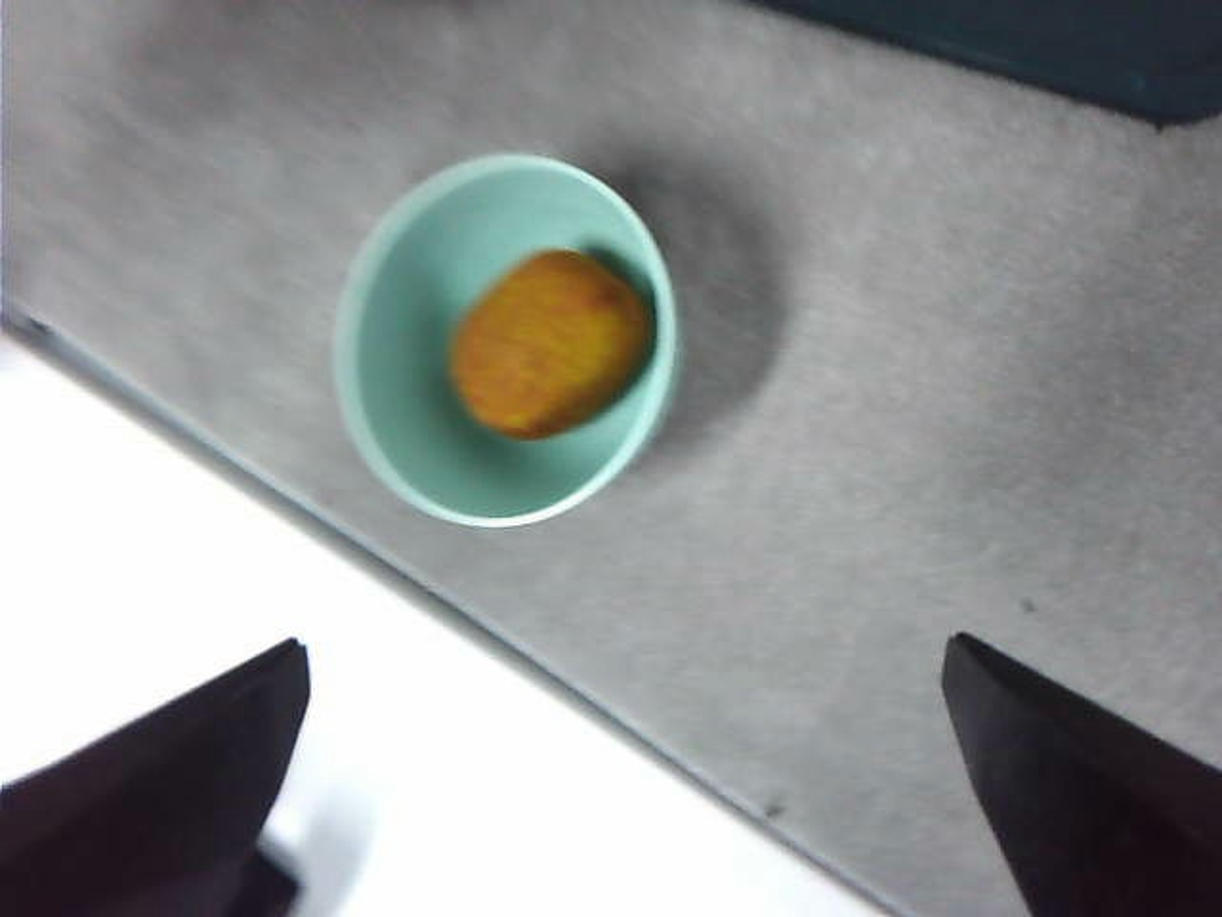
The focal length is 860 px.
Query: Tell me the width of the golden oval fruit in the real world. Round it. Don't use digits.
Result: Seven centimetres.
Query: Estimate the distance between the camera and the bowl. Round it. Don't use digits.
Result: Thirty centimetres.
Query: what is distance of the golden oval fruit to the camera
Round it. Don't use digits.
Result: Twenty-eight centimetres.
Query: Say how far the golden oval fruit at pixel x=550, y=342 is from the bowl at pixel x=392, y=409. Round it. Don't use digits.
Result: Seven centimetres.
